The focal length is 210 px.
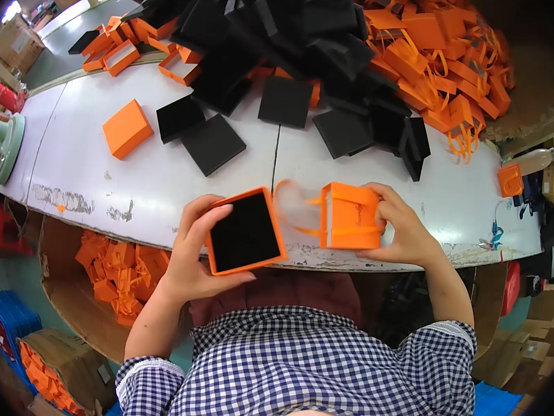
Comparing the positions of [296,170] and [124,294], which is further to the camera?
[124,294]

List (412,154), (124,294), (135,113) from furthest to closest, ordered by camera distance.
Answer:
(124,294) → (412,154) → (135,113)

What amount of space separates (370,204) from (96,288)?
1047 millimetres

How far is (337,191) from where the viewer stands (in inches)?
11.57

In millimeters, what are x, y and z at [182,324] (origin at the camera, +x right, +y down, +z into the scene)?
(-299, 376, 561)

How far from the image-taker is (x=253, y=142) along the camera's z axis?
351 millimetres

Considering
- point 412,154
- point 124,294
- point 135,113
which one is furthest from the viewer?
point 124,294

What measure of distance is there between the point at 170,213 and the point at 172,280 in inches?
4.87

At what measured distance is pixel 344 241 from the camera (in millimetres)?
287

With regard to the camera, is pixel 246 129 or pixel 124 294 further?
pixel 124 294

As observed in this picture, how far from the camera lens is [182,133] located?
1.057 feet

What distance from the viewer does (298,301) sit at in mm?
367

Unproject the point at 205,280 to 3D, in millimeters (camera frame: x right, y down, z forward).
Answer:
(-87, 89, 240)

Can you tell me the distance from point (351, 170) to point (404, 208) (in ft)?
0.408

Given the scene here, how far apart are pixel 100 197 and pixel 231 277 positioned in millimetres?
311

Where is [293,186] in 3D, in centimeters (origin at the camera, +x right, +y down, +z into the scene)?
(2.7, -3.5, 34.0)

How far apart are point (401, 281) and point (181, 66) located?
0.838 meters

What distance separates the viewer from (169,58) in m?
0.330

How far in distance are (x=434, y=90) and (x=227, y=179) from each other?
0.496 metres

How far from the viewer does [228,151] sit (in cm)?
32.9

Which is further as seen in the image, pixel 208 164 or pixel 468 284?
pixel 468 284

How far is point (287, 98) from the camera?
0.335 meters

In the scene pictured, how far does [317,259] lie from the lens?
339 millimetres
